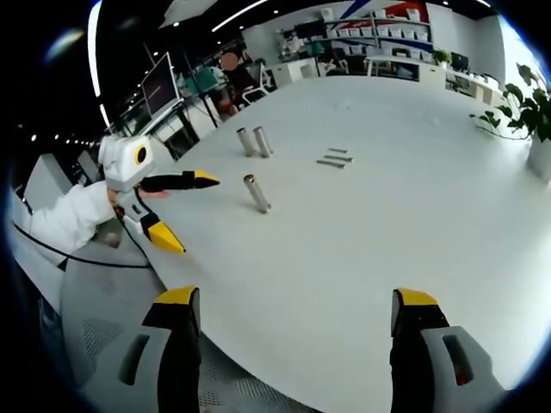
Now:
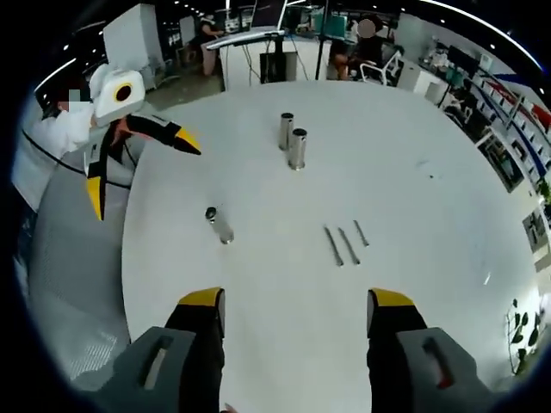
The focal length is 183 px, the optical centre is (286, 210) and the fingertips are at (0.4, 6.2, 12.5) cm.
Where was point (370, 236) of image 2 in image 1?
[344, 147]
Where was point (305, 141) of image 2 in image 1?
[264, 132]
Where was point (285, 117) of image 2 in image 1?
[240, 131]
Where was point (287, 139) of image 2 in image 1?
[250, 147]
